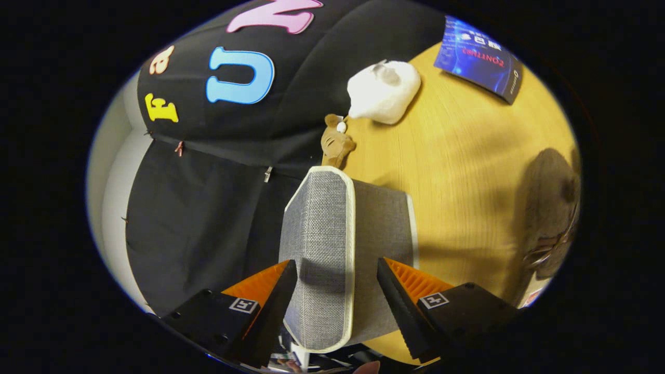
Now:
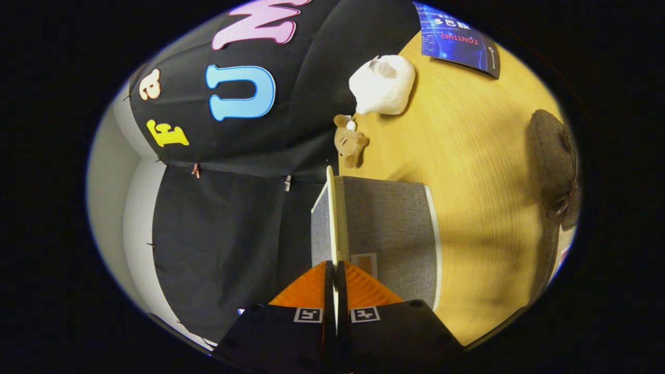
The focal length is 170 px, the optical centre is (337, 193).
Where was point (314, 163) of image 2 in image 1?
[298, 158]
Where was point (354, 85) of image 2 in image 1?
[351, 87]
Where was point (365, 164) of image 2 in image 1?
[347, 168]
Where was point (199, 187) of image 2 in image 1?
[180, 166]
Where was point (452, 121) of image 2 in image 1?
[446, 140]
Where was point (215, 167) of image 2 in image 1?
[199, 147]
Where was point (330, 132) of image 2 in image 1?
[319, 130]
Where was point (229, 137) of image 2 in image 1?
[218, 120]
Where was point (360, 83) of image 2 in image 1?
[359, 86]
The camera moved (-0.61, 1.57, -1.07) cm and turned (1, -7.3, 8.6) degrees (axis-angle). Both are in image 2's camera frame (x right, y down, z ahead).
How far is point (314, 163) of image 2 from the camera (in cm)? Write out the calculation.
In image 1: (298, 158)
Lens distortion: too large to triangulate
Estimated depth ≈ 106.1 cm
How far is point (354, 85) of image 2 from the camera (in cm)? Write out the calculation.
In image 1: (351, 87)
Lens distortion: too large to triangulate
Estimated depth ≈ 29.6 cm
